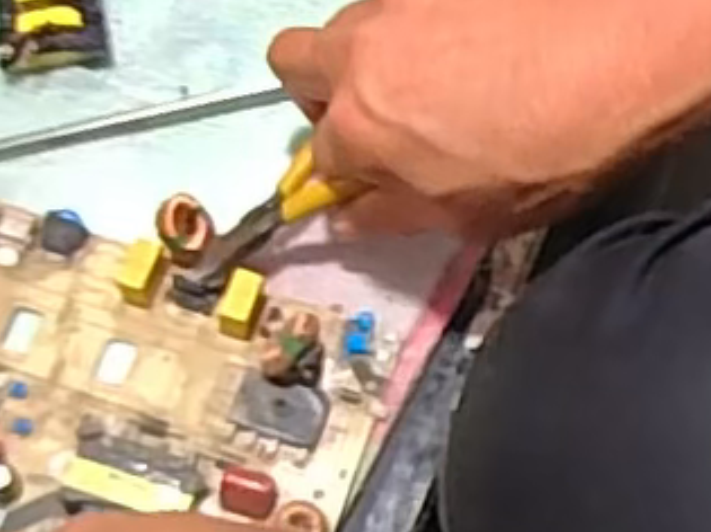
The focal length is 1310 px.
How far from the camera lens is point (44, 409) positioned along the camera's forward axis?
435 mm

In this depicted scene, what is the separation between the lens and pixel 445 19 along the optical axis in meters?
0.38

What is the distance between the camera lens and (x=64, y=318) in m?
0.45

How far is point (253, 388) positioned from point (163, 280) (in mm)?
51

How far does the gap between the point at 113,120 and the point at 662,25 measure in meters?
0.22

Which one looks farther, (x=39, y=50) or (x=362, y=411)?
(x=39, y=50)

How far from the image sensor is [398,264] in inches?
17.94

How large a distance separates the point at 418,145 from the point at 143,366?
13.3cm

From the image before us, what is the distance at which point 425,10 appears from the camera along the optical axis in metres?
0.38

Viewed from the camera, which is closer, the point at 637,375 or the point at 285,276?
the point at 637,375

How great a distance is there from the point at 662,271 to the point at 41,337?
23.6 cm

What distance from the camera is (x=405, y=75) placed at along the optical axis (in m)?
0.37

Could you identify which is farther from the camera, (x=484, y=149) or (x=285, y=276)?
(x=285, y=276)

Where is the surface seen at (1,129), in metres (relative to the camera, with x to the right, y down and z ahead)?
(-0.126, -0.049, 0.476)

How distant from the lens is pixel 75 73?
48.8 cm

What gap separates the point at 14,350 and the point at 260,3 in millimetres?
160

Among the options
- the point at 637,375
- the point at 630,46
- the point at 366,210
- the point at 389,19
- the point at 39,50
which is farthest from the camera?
the point at 39,50

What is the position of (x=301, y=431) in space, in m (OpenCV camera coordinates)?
(-0.018, 0.054, 0.428)

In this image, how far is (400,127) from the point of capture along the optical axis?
0.37 meters

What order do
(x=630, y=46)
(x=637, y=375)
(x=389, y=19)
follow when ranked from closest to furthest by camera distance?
1. (x=637, y=375)
2. (x=630, y=46)
3. (x=389, y=19)

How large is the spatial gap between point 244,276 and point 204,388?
40 millimetres

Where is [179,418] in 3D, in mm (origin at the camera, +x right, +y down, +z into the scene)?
(-58, 50, 434)

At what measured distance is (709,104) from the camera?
0.34m
